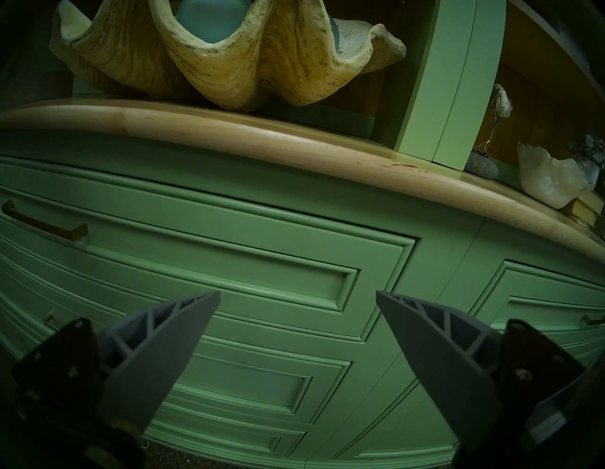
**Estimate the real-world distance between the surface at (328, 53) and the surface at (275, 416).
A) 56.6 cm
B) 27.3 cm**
A) 56.6 cm

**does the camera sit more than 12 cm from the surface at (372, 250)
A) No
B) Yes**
B) Yes

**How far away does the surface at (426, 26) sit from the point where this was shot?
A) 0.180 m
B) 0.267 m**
B) 0.267 m

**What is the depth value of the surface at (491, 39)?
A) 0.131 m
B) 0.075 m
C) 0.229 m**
C) 0.229 m

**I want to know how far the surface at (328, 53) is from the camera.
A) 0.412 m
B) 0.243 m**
B) 0.243 m

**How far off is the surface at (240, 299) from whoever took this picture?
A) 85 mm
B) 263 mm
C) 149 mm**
B) 263 mm

